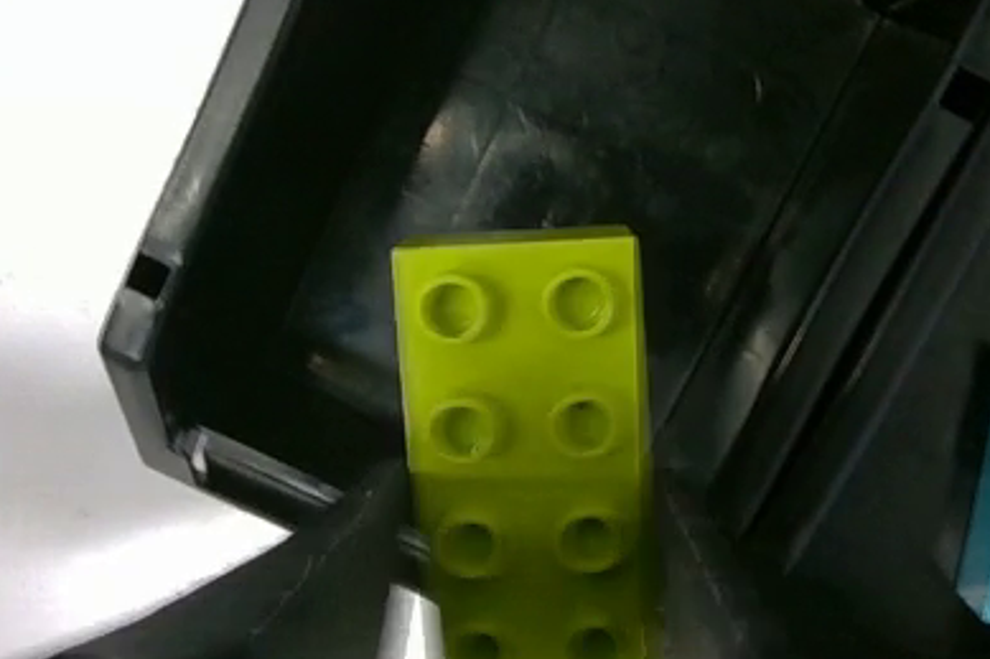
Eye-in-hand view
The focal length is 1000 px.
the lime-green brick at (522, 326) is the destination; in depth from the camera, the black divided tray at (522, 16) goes closer
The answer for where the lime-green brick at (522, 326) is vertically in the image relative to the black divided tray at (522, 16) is down.
